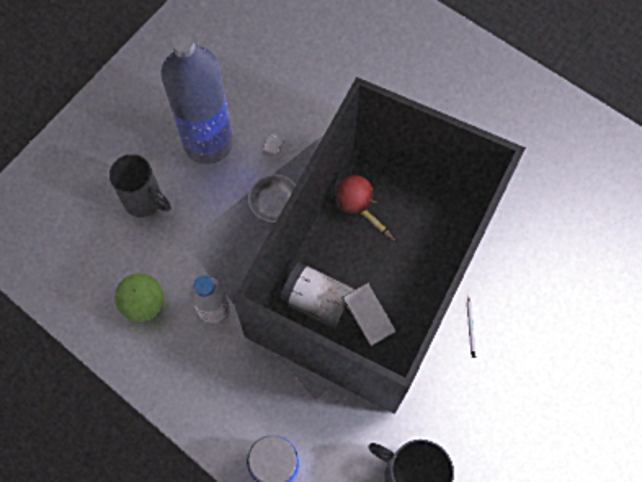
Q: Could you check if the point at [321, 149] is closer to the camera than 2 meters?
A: yes
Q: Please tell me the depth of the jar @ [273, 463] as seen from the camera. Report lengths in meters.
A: roughly 1.23 meters
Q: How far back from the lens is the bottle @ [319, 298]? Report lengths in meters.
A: roughly 1.34 meters
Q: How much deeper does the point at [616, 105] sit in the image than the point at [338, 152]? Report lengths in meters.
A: roughly 1.01 meters
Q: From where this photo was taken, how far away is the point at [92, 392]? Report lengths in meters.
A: roughly 2.12 meters
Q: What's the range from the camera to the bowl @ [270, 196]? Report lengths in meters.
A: roughly 1.46 meters
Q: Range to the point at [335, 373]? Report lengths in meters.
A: roughly 1.29 meters
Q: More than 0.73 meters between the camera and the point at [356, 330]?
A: yes
